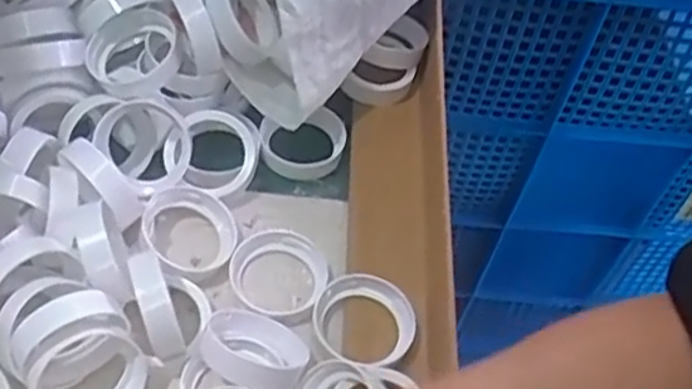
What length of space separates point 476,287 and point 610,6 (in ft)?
1.53

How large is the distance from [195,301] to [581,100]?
48.0 centimetres

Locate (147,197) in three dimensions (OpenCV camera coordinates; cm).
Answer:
(-11.1, 0.1, 45.2)

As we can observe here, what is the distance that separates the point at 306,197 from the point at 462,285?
23.16 inches

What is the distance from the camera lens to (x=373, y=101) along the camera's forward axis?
532 mm

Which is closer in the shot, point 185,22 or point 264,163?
point 185,22

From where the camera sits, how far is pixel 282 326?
0.42m

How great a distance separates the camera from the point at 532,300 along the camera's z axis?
1.05 meters

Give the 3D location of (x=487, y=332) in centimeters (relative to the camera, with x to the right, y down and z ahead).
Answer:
(19.3, 18.9, 111.2)

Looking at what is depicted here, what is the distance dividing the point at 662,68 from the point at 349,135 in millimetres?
362

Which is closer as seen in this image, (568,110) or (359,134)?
(359,134)

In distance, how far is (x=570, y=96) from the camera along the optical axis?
0.77 m

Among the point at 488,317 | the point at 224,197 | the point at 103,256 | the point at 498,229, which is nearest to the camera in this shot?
the point at 103,256

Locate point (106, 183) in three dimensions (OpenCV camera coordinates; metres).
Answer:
(-0.121, -0.006, 0.406)

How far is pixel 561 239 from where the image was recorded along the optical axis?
94.9 centimetres

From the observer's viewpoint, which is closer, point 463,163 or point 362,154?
point 362,154

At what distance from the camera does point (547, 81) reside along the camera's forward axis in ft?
2.48

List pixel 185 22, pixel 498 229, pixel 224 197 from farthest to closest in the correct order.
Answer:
pixel 498 229 > pixel 224 197 > pixel 185 22

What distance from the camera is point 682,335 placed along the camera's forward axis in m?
0.32

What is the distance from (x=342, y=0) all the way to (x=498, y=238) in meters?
0.56

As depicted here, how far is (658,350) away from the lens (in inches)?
12.65

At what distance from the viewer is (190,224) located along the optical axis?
0.47m
